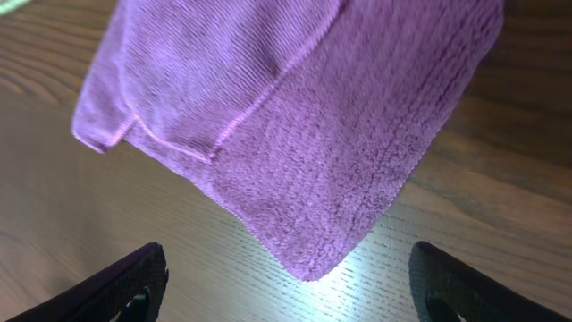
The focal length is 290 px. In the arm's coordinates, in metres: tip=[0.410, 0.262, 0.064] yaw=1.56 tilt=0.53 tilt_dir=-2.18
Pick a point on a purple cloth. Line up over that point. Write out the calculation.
Purple cloth: at (284, 97)
Going straight down, the gripper lands at: (342, 206)
Gap right in the picture ≈ -0.036 m
Gap up in the picture ≈ 0.060 m
Picture right, in the arm's axes = (cos(yaw), sin(yaw)) = (cos(1.56), sin(1.56)) = (0.011, 1.000)
Picture up, in the arm's axes = (-sin(yaw), cos(yaw)) = (-1.000, 0.011)
Move = gap right × picture right + gap up × picture up = -0.036 × (0.011, 1.000) + 0.060 × (-1.000, 0.011) = (-0.060, -0.035) m
New position = tip + move = (0.410, 0.262) + (-0.060, -0.035) = (0.350, 0.227) m
Length of the move = √((-0.060)² + (-0.035)²) = 0.069 m
Lined up already (within 0.02 m)? 0.069 ≥ 0.02, so no
